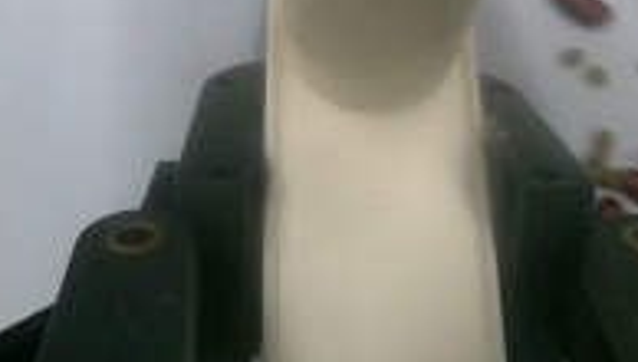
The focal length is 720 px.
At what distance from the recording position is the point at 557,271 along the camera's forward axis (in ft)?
0.27

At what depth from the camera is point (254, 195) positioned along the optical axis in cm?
8.2

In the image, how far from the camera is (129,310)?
63 millimetres

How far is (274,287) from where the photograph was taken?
0.271ft

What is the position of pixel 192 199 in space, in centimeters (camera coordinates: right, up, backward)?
(-1.4, -0.2, -8.0)

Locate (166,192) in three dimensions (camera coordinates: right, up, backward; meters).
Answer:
(-0.018, -0.001, -0.086)

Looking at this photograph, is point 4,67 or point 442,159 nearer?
point 442,159

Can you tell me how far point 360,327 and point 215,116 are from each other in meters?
0.03

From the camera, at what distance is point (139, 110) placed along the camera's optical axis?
18.2 cm

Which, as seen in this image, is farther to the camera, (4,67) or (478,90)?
(4,67)

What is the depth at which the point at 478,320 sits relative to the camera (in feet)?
0.27

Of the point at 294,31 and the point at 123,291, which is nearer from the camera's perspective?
the point at 123,291

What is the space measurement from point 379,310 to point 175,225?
0.02 metres

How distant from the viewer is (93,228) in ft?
0.24

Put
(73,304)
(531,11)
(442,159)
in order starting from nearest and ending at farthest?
(73,304) < (442,159) < (531,11)

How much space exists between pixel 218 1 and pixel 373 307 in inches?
5.23

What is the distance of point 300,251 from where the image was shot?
8.4cm

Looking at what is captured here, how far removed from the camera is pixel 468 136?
0.09 m

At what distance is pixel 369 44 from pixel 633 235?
0.04 metres

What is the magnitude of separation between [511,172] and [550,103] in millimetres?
103

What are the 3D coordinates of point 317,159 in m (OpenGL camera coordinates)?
(0.000, 0.003, -0.090)

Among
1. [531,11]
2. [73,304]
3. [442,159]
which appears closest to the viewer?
[73,304]

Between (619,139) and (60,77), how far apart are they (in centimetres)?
14.3
